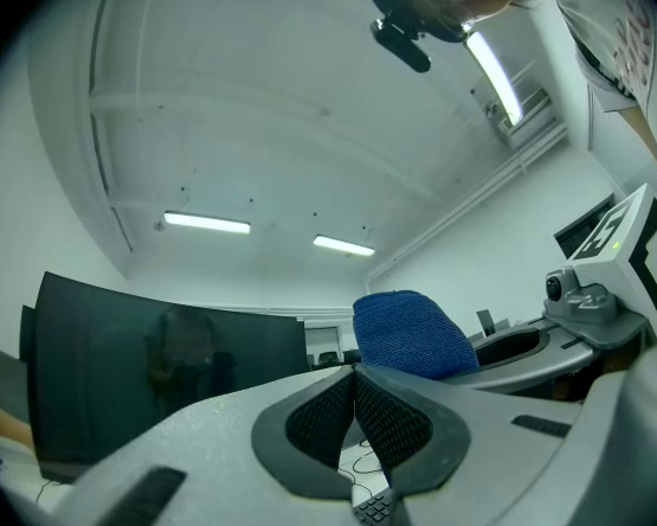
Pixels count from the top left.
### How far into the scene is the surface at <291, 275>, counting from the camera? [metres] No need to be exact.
3.7 m

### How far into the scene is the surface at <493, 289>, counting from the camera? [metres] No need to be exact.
2.1 m

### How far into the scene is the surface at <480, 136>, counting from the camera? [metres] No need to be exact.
1.9 m

